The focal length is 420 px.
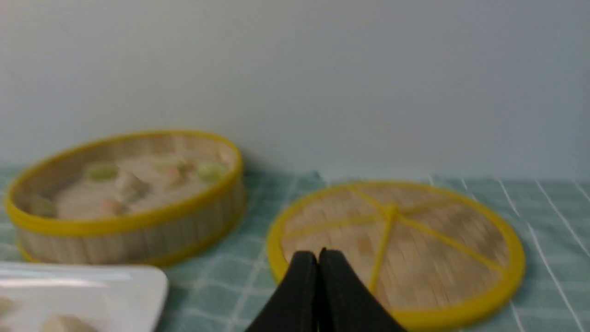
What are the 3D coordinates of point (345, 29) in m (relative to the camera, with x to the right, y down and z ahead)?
(0.051, -0.177, 0.516)

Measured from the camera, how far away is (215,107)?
592mm

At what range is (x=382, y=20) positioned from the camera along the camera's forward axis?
0.51 m

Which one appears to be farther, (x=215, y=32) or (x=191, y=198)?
(x=215, y=32)

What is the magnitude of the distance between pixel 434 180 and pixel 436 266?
22.9 centimetres

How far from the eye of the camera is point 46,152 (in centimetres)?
67.2

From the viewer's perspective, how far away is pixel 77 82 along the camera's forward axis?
1.979ft

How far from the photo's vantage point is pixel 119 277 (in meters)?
0.39

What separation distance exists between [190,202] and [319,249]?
0.454 feet

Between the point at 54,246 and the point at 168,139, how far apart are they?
247 mm

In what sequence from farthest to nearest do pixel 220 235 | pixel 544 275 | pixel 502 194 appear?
pixel 502 194, pixel 220 235, pixel 544 275

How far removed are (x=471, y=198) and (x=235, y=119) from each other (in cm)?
33.6

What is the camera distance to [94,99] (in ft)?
2.01

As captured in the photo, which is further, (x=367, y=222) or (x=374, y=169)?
(x=374, y=169)

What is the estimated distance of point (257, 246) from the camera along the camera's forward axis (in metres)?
0.46

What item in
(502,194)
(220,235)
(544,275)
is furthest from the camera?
(502,194)

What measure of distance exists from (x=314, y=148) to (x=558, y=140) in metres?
0.32

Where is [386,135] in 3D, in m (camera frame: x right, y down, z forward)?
(0.113, -0.053, 0.577)

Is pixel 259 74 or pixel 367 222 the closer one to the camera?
pixel 367 222

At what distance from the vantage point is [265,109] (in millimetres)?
583

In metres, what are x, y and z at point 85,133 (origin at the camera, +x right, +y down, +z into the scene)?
(-0.335, -0.062, 0.644)

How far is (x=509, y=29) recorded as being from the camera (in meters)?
0.49

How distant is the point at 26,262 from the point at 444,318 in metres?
0.42
